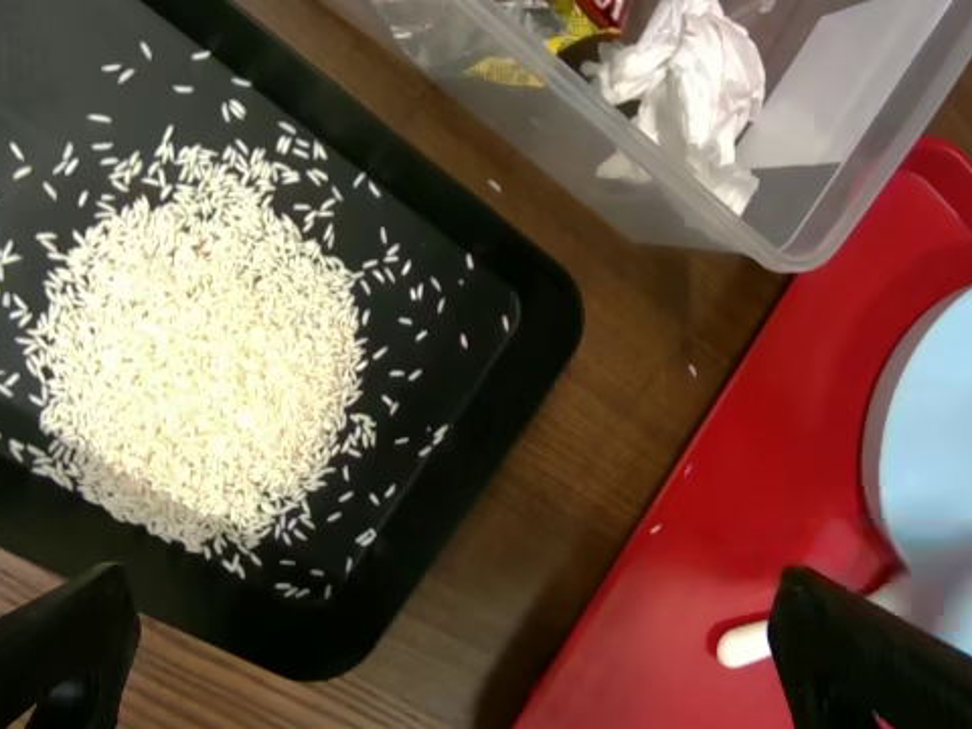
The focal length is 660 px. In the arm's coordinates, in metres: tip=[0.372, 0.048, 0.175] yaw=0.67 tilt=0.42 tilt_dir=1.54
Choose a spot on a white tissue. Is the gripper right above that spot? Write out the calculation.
White tissue: pixel (689, 69)
Spot straight below the gripper: (332, 389)
Error right in the image ≈ 0.124 m
Error up in the image ≈ 0.121 m
Image right, in the arm's axes = (cos(yaw), sin(yaw)) = (cos(0.67), sin(0.67)) = (0.784, 0.621)
Image up, in the arm's axes = (-sin(yaw), cos(yaw)) = (-0.621, 0.784)
Move = error right · image right + error up · image up = 0.124 · (0.784, 0.621) + 0.121 · (-0.621, 0.784) = (0.022, 0.172) m
New position = tip + move = (0.372, 0.048) + (0.022, 0.172) = (0.394, 0.220) m
Length of the move = √(0.022² + 0.172²) = 0.173 m
Lined up (within 0.02 m)? 0.173 ≥ 0.02, so no
